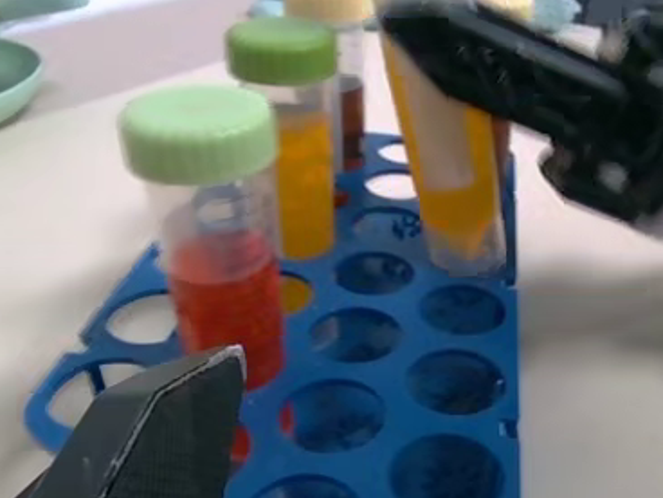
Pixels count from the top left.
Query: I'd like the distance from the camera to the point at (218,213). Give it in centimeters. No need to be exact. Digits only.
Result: 18
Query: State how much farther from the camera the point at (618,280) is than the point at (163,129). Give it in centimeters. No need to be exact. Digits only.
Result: 14
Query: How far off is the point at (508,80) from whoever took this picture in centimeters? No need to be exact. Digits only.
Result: 20
